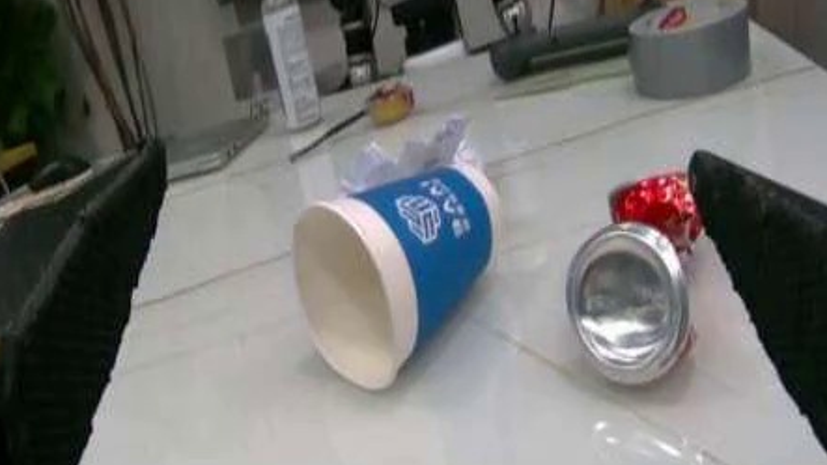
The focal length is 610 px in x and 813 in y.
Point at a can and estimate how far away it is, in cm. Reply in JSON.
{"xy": [639, 286], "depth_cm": 27.7}
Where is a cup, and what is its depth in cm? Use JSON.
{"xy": [396, 271], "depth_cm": 31.7}
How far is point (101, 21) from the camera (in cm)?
285.0
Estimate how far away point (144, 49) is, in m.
2.989
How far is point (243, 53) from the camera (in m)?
2.301
